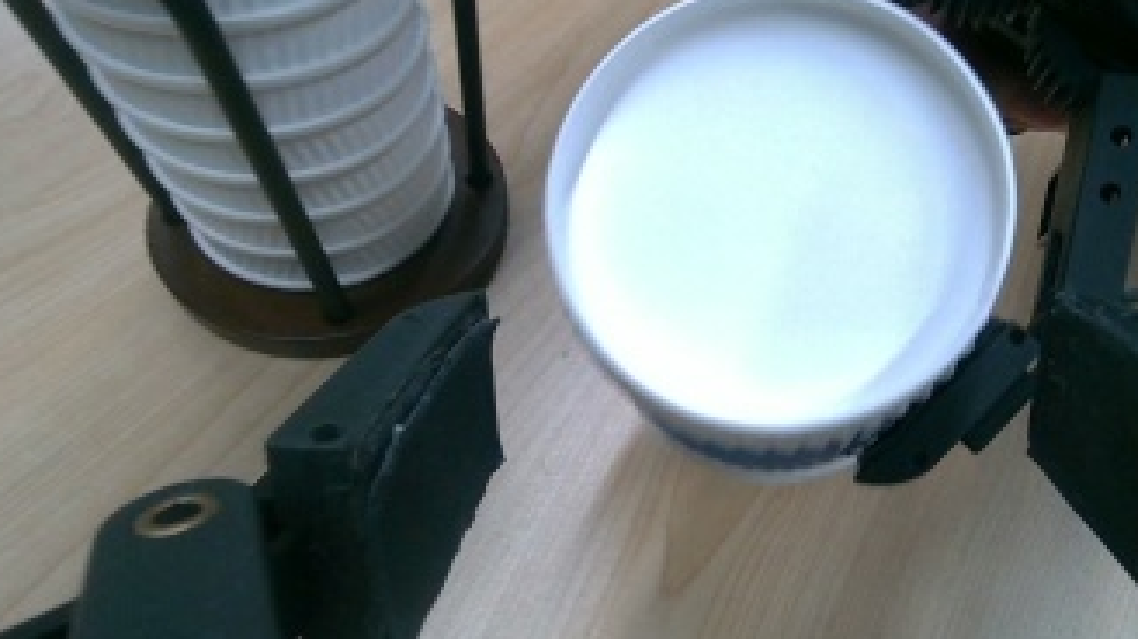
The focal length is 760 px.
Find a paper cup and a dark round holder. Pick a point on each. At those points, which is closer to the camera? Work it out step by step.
Paper cup: pixel (782, 178), depth ≈ 12.5 cm
Dark round holder: pixel (272, 321), depth ≈ 21.3 cm
Depths: 12.5 < 21.3
Closer: paper cup
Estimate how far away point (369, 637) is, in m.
0.072
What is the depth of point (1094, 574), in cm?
21.2
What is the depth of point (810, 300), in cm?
12.1
